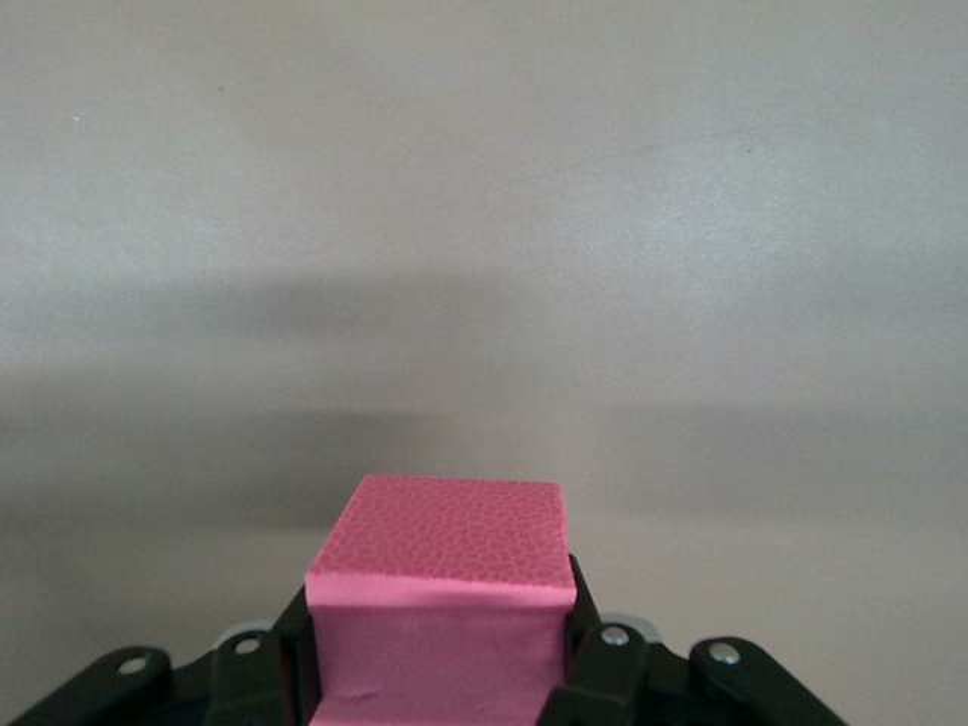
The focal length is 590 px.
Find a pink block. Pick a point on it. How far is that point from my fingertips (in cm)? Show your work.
Where the fingertips would meet: pixel (449, 578), depth: about 16.4 cm
Pink block: pixel (442, 583), depth: about 12.4 cm
Forward = object depth - fingertip depth = 12.4 - 16.4 = -4.0 cm
Right of the fingertips: about 0.1 cm
Down from the fingertips: about -1.4 cm
Total distance = sqrt(forward^2 + right^2 + down^2) = sqrt((-4.0)^2 + 0.1^2 + (-1.4)^2) = 4.2 cm
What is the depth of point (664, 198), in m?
0.299
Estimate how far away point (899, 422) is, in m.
0.315
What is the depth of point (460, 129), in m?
0.297
